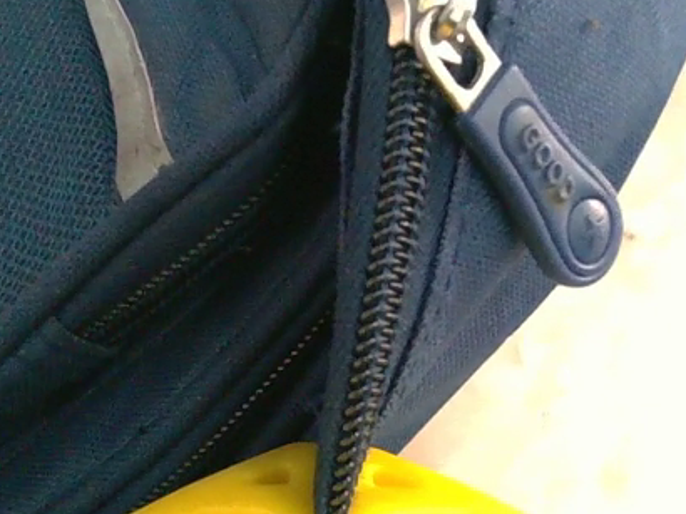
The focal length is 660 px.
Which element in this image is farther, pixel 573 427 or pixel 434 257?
pixel 573 427

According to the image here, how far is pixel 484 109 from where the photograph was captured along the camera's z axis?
77 mm

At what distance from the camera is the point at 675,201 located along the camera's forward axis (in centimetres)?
23.1

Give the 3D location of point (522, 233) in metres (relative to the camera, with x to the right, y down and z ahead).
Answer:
(0.023, -0.003, 0.086)

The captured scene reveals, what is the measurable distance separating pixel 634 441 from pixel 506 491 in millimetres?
42

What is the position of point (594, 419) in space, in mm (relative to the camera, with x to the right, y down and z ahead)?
(77, 49, 203)

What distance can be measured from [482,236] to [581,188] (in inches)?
0.56

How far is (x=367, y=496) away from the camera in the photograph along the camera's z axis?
0.247 feet

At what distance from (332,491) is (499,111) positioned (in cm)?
4.7

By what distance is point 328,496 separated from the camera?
0.241ft

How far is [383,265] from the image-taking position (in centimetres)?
7.8

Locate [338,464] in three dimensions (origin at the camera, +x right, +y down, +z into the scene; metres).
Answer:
(0.000, 0.022, 0.071)

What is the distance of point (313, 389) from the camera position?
10.8cm

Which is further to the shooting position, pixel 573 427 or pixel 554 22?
pixel 573 427

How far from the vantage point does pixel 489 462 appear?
0.658 feet

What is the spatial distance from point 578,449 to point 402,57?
0.530 ft

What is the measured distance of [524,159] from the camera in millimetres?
80

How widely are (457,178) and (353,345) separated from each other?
0.079 feet

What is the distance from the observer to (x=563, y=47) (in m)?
0.085
